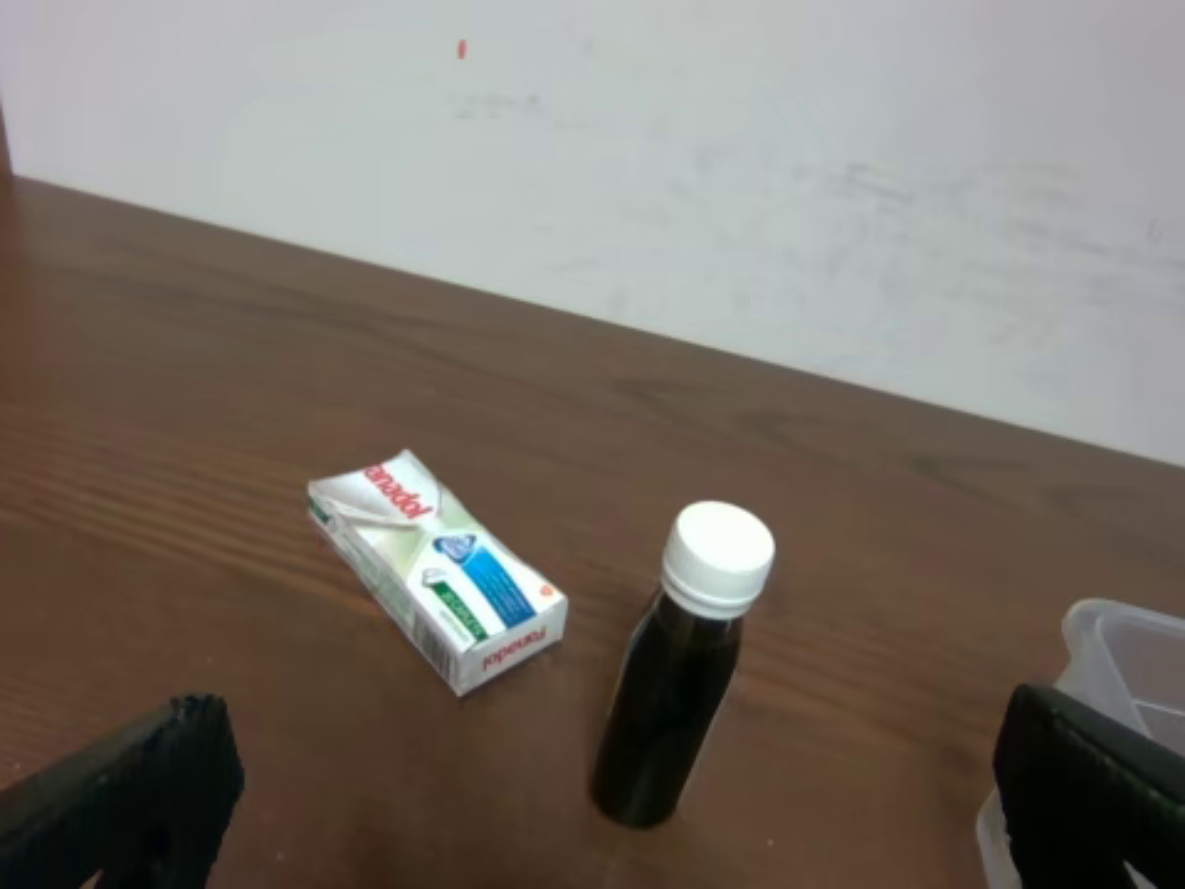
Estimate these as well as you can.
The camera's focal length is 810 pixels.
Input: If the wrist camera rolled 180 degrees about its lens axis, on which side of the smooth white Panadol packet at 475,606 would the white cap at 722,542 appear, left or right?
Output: left
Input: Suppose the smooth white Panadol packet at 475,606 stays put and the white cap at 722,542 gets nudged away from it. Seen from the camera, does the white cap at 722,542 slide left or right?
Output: right
